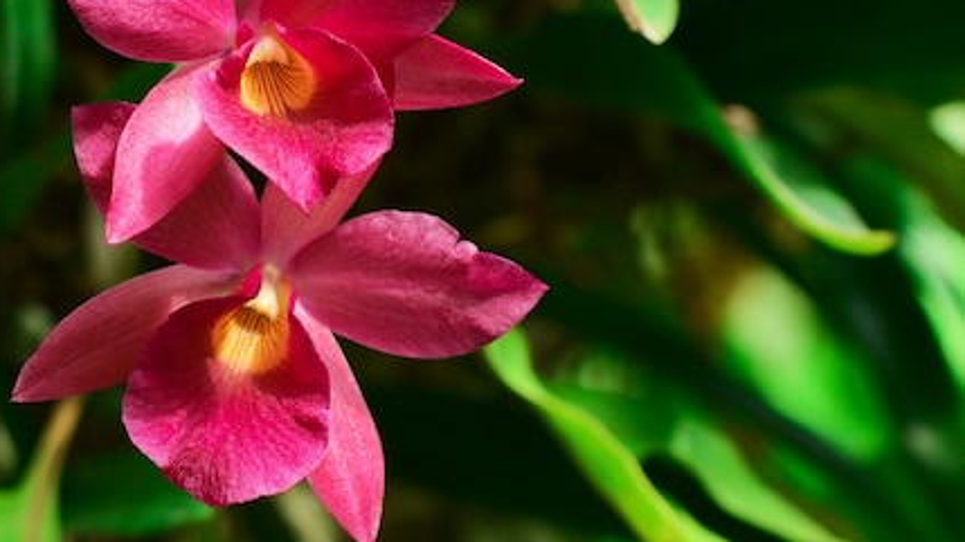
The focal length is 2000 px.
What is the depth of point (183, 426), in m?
0.24
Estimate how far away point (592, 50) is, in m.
0.33
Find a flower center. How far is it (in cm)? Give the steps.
Pixel: (255, 329)
Endpoints: (232, 372), (286, 279)
Apparent span = sqrt((286 - 232)^2 + (372 - 279)^2) = 108 px
Actual span ≈ 1.3 cm
Depth = focal length * actual span / apparent span = 2000 * 1.3 / 108 = 24.1 cm
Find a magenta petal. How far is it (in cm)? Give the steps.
Pixel: (410, 286)
Endpoints: (291, 268), (534, 304)
Apparent span = sqrt((534 - 291)^2 + (304 - 268)^2) = 246 px
Actual span ≈ 3.0 cm
Depth = focal length * actual span / apparent span = 2000 * 3.0 / 246 = 24.4 cm
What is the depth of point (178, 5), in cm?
23.4
